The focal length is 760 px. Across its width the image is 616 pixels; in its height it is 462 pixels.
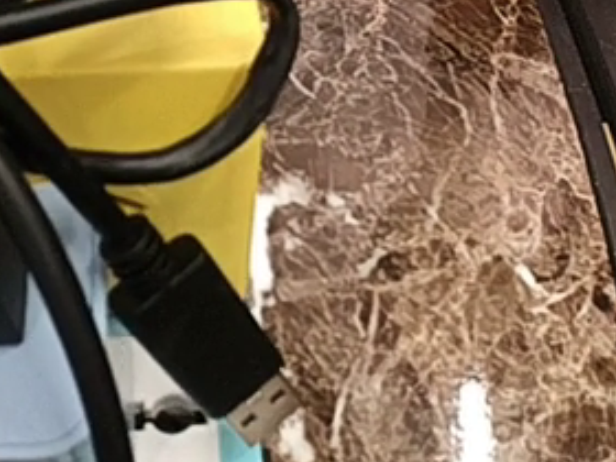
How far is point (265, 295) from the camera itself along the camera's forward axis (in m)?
0.187

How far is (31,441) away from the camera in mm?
84

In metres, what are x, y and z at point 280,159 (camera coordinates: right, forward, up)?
(-0.008, 0.216, 0.020)

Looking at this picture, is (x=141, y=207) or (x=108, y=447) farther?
(x=141, y=207)

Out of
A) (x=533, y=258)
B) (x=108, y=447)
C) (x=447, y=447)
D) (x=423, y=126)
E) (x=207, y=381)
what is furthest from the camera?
(x=423, y=126)

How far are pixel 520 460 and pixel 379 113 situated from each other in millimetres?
114

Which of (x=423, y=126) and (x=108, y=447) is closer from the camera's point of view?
(x=108, y=447)

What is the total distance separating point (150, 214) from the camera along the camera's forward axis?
4.52 inches

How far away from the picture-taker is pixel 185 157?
9.4 centimetres

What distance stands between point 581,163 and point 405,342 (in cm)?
8.9

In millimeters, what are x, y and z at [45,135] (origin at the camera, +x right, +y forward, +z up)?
(-29, 81, 11)

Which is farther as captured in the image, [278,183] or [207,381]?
[278,183]

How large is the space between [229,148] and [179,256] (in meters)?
0.016

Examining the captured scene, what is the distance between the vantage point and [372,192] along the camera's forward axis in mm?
211

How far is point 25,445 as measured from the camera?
3.31 inches

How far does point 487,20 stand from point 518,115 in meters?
0.050

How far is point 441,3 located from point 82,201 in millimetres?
216

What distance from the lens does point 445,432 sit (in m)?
0.168

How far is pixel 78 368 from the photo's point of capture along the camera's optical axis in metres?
0.075

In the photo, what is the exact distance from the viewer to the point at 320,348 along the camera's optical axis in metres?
0.179

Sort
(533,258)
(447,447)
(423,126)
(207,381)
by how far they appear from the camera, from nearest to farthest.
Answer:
(207,381)
(447,447)
(533,258)
(423,126)

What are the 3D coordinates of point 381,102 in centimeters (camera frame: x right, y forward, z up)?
(2.3, 23.4, 4.0)

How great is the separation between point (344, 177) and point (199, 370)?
0.382 ft
